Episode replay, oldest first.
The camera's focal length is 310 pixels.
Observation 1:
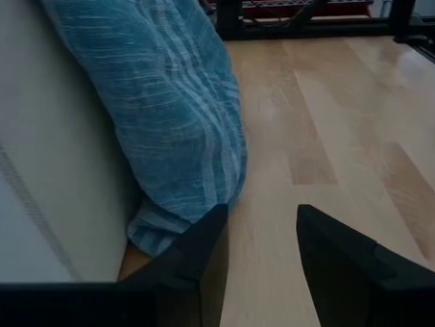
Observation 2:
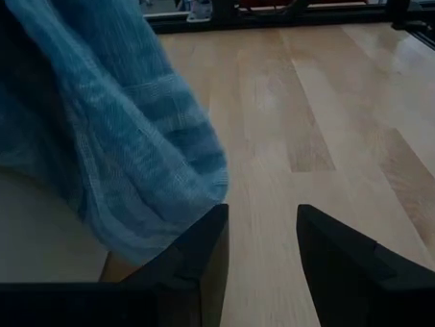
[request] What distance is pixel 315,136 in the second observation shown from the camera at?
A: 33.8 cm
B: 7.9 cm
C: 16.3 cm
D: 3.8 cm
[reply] A
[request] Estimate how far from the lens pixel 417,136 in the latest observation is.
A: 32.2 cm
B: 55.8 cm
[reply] A
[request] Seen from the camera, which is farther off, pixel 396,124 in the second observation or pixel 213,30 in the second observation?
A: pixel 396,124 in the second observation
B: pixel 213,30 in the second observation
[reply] B
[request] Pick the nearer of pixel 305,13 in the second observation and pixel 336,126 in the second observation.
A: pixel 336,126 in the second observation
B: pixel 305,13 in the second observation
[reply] A
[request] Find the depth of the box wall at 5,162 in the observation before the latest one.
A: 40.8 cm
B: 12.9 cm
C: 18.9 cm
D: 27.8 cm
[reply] B
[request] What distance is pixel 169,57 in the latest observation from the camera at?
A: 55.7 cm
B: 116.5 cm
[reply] A
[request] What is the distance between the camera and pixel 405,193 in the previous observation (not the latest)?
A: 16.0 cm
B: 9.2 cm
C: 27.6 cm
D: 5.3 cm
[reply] C
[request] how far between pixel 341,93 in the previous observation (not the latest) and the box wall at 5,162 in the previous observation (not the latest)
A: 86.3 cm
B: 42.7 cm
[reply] B
